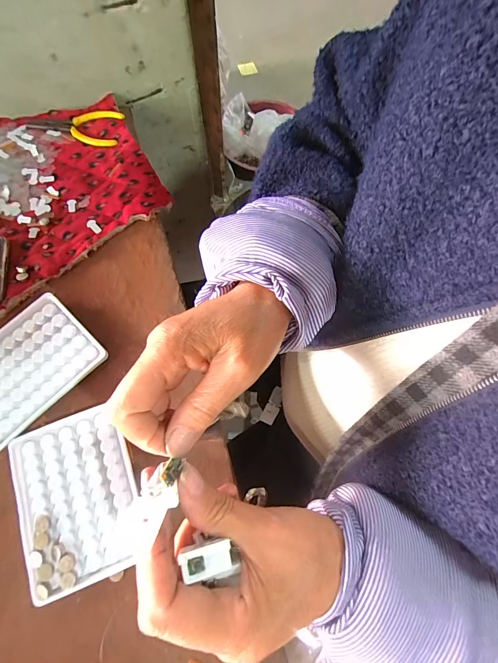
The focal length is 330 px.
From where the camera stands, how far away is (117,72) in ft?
1.406

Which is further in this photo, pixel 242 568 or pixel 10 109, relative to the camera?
pixel 10 109

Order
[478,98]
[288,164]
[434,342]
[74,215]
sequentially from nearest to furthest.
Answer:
[478,98]
[434,342]
[288,164]
[74,215]

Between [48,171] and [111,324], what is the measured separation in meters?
0.229

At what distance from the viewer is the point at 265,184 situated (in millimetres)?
286

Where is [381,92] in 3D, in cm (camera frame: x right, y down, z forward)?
(10.0, -18.0, 24.5)

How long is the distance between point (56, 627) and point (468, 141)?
1.384ft

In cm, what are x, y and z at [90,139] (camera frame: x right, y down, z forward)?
(-20.2, -24.6, 41.8)

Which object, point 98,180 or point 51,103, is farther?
point 51,103

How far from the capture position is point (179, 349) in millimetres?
177

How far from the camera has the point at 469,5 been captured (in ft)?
0.504

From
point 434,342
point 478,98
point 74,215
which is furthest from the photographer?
point 74,215

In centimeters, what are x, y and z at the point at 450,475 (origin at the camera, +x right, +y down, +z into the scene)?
(11.9, 8.5, 19.2)

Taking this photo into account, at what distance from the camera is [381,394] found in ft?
0.876

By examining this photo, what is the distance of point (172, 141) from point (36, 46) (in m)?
0.200

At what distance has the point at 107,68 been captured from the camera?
421 mm

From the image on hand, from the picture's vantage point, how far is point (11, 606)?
25.4 cm

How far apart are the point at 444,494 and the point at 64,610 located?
0.290m

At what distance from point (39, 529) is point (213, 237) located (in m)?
0.274

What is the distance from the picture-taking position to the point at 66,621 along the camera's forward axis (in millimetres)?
250

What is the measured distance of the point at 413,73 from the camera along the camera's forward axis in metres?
0.182

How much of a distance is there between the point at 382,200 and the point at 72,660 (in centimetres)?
39.4

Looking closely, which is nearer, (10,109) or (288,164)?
(288,164)
